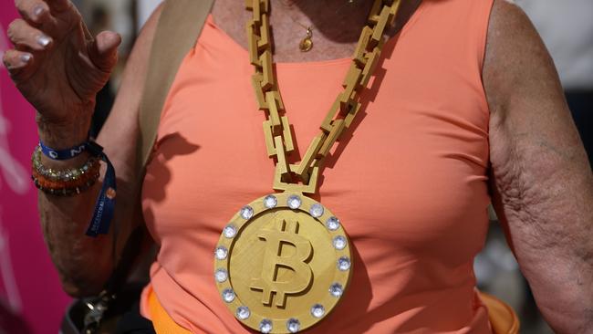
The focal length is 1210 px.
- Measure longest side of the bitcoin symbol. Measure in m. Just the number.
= 0.1
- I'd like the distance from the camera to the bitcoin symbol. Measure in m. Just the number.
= 1.4
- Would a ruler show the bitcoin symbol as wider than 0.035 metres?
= yep
